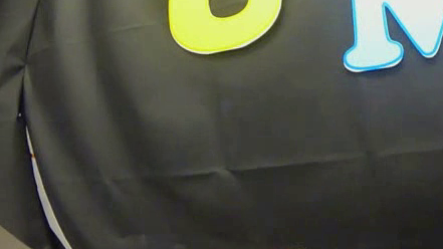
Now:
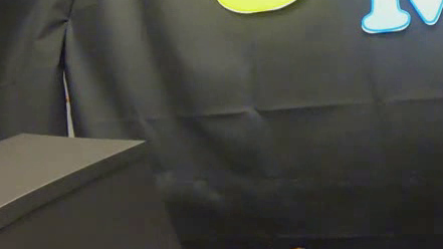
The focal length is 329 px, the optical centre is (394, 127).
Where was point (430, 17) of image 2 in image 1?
[428, 47]
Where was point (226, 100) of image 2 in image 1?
[194, 158]
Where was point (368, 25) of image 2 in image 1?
[352, 62]
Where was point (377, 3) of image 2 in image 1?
[361, 33]
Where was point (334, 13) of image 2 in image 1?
[310, 48]
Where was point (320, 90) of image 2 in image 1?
[301, 144]
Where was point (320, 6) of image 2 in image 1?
[294, 40]
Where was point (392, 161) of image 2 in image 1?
[394, 223]
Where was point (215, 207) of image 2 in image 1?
out of view
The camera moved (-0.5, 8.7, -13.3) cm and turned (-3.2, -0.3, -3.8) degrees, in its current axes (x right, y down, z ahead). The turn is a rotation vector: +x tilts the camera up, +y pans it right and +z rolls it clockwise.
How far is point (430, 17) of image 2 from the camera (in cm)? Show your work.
Same point in image 1: (428, 47)
Lens distortion: too large to triangulate
Depth by eye ≈ 69.2 cm
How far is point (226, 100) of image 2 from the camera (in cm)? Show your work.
Same point in image 1: (194, 158)
Lens distortion: too large to triangulate
Depth by eye ≈ 72.6 cm
